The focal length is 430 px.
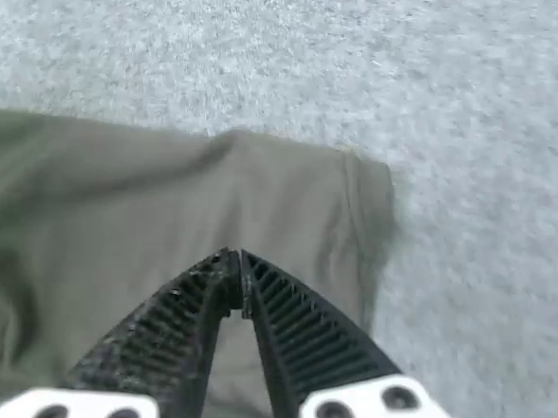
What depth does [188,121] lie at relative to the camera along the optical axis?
10.18 inches

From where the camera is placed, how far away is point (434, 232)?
0.841 feet

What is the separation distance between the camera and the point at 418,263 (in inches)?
9.96

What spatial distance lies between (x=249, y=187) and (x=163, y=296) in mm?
152

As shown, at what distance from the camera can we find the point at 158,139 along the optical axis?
10.05 inches

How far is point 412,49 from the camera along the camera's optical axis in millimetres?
274

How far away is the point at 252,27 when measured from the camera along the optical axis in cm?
27.0

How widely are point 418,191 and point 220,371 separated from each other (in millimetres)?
154

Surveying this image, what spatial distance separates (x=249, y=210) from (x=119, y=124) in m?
0.09

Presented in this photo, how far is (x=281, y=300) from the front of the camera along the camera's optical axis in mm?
111

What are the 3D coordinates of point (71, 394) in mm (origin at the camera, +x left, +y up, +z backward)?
(36, -33, -76)

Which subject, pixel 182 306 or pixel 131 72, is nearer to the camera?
pixel 182 306

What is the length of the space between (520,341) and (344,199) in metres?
0.13

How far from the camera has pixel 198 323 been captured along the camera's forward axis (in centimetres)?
10.0

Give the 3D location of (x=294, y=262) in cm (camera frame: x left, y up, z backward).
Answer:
(-0.9, -3.1, -24.9)

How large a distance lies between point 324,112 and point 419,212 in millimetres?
84

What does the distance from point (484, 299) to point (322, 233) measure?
100 mm

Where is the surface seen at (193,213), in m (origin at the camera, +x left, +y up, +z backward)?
(0.050, -0.003, -0.250)

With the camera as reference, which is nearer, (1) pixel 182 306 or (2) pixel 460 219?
(1) pixel 182 306

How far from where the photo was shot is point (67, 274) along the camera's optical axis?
24.0cm
